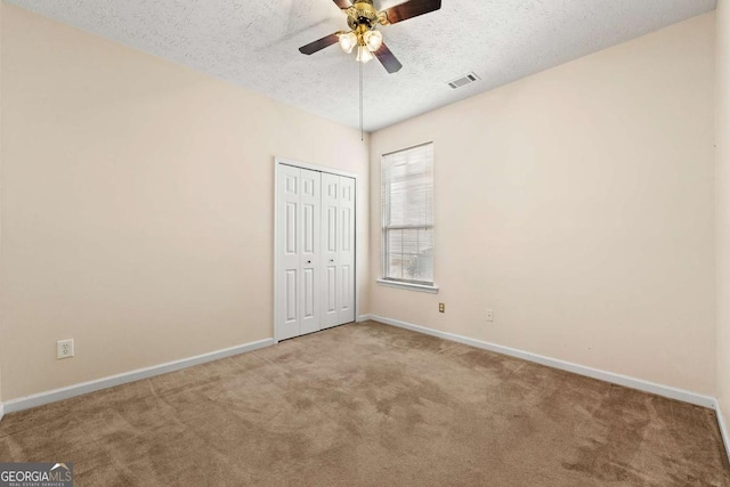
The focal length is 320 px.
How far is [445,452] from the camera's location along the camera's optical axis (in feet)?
5.81

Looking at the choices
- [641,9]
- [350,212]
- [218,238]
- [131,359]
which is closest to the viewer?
[641,9]

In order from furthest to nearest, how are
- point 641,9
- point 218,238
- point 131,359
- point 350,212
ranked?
point 350,212 > point 218,238 > point 131,359 > point 641,9

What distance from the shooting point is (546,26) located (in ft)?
7.84

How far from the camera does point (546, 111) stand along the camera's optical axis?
299 centimetres

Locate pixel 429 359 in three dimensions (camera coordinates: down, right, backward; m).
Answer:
(1.14, 0.63, -3.11)

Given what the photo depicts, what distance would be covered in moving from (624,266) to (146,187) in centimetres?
406

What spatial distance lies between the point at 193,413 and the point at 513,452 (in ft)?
6.70

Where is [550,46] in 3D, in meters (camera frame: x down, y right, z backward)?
(-1.63, 1.53, -2.62)

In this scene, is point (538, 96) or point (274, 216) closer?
point (538, 96)

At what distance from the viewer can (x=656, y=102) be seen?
7.98ft

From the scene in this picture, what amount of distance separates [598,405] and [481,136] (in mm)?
2647

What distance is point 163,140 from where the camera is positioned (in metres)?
2.84

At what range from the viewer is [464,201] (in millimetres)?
3627

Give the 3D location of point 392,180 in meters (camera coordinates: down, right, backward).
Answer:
(-0.88, 0.39, -4.45)

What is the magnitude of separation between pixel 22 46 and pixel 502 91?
3.99 meters

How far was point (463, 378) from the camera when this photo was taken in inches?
107

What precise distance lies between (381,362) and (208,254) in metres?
2.00

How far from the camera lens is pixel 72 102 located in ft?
7.91

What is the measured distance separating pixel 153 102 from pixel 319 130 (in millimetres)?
1826

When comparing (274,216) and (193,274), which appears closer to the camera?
(193,274)

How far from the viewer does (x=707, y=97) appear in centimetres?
225
